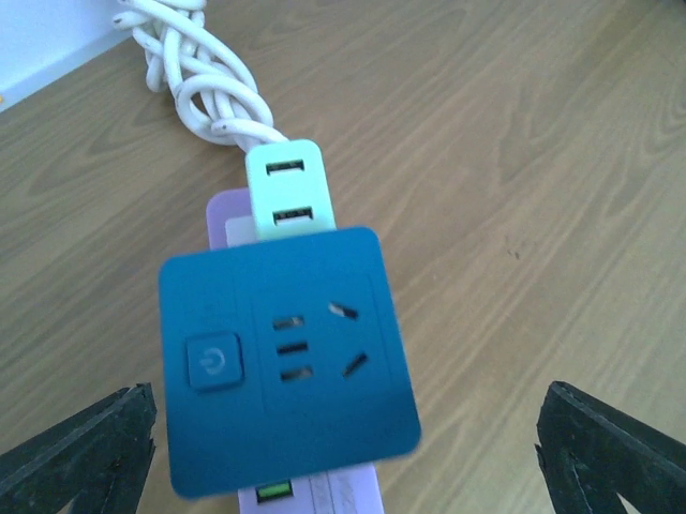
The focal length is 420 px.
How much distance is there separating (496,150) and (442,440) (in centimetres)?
16.7

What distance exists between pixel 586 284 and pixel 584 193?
2.27 inches

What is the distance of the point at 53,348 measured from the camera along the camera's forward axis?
190 millimetres

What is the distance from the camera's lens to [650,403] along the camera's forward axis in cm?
19.6

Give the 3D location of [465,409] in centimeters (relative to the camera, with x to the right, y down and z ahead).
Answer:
(5.6, 6.7, 19.0)

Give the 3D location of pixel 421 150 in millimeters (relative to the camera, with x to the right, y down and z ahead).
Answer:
(47, -65, 247)

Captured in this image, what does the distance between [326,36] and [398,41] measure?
4.9cm

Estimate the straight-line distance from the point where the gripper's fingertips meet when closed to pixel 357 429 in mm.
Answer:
6

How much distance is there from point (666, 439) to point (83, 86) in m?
0.31

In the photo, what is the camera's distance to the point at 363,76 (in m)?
0.27

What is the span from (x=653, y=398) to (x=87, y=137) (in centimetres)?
32.5

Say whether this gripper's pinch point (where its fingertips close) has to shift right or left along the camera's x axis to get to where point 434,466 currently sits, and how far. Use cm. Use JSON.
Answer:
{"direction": "right", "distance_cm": 3.9}

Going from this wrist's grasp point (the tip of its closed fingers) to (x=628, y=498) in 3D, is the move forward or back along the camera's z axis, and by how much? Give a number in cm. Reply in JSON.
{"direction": "back", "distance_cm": 2.6}

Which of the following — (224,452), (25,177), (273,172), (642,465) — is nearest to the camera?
(642,465)

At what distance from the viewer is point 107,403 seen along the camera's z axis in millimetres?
84

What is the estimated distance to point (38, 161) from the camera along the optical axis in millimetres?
229

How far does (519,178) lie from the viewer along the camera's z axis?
0.24 m

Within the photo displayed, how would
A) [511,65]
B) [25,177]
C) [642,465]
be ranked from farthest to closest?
[511,65] > [25,177] > [642,465]

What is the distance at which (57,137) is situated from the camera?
0.24 meters

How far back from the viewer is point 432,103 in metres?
0.26

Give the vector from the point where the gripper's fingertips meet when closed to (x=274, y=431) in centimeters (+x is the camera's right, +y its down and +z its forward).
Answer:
(-1.6, 0.5, 0.1)

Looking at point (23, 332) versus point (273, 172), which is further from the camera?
point (23, 332)

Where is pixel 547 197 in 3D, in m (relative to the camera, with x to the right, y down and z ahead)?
(0.117, -0.037, 0.239)

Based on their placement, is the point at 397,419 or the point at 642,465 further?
the point at 397,419

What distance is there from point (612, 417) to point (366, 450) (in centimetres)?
5.0

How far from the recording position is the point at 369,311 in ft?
0.35

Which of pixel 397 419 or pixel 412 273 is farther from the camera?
pixel 412 273
